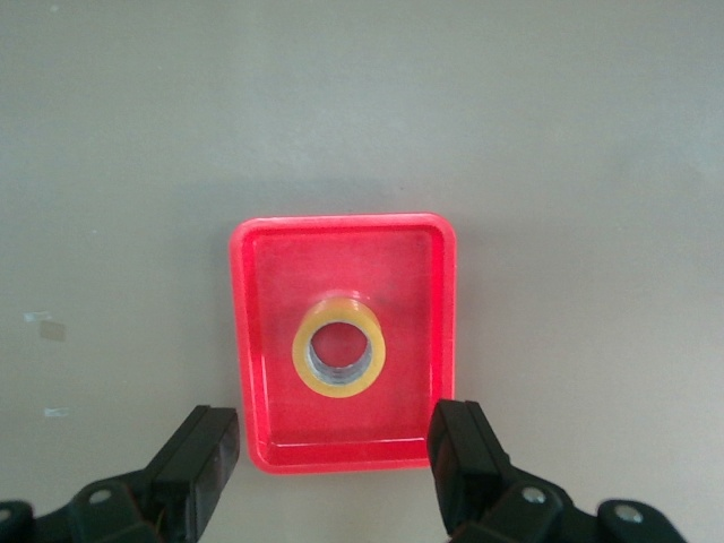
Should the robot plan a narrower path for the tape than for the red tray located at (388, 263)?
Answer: Yes.
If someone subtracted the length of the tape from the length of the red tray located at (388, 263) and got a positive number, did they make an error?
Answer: No.
